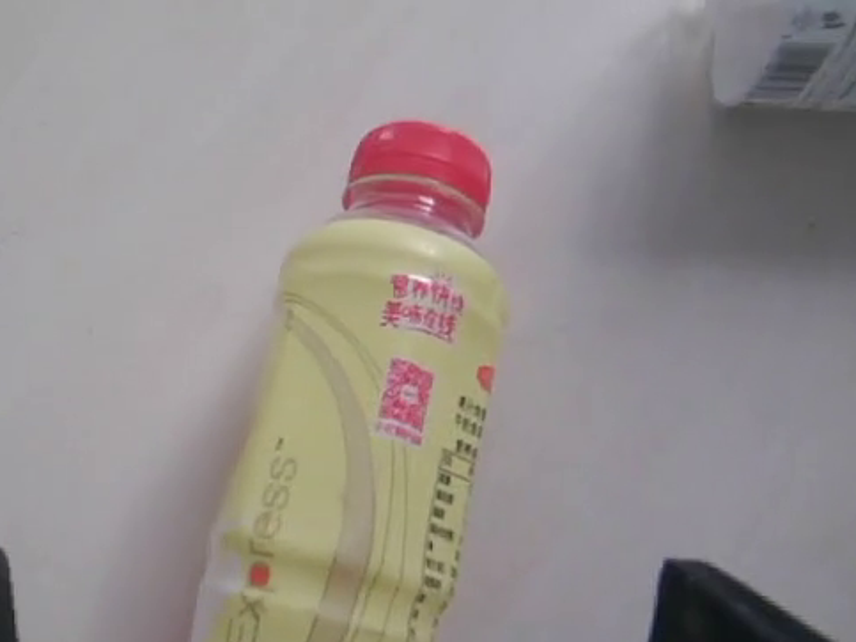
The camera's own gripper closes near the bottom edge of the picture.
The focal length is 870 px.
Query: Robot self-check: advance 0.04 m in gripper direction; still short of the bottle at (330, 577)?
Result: Yes.
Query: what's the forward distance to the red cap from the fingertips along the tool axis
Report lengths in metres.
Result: 0.14
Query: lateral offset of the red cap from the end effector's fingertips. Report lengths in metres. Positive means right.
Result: 0.02
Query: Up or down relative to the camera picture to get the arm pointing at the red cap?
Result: up
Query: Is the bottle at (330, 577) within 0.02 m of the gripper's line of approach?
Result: No.
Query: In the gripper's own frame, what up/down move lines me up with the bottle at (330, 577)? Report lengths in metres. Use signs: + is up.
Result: -0.03
